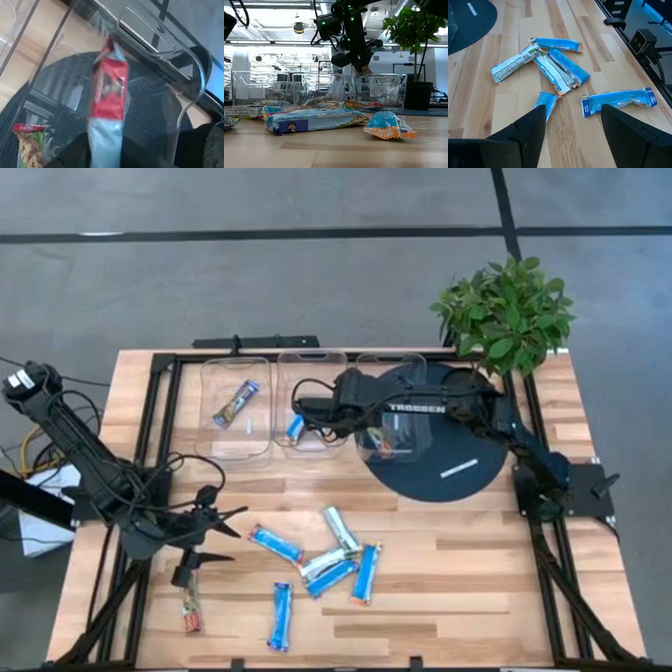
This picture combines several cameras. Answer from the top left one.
What planar nudge makes the fingers point straight at the red-and-silver granola bar @ (107,101)?
0.0 cm right and 2.8 cm up
